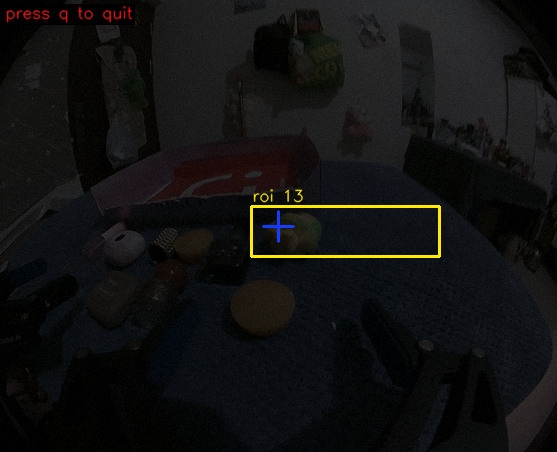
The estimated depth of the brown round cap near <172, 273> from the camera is 13.9 centimeters.
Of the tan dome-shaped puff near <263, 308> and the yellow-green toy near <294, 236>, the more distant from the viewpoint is the yellow-green toy.
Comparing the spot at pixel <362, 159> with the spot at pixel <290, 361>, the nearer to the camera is the spot at pixel <290, 361>.
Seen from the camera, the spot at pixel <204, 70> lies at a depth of 101.2 centimeters.
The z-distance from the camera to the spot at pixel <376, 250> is 17.8 centimeters.
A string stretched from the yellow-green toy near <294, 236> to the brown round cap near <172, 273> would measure 9.3 centimeters.
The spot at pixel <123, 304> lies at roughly 12.0 centimeters from the camera.
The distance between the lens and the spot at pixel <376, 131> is 120.8 centimeters.
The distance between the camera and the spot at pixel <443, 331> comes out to 10.1 centimeters.
